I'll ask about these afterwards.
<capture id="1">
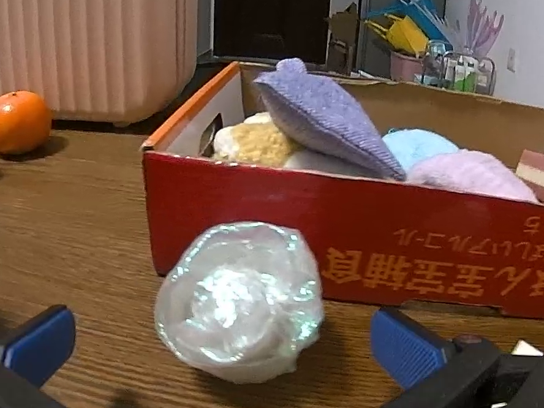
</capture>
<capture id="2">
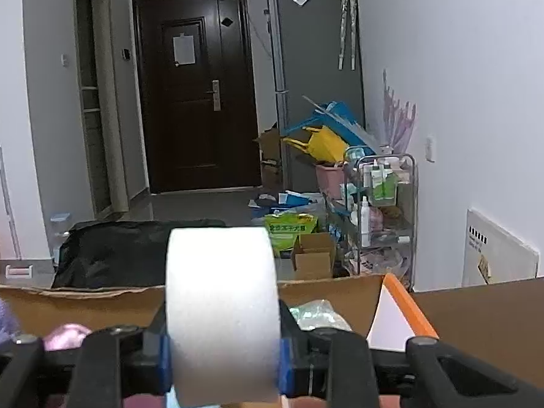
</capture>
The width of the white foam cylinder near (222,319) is 2.8 cm.
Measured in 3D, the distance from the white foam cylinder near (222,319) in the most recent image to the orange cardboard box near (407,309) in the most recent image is 19.5 cm.
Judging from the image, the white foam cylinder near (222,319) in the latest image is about 4.8 cm long.
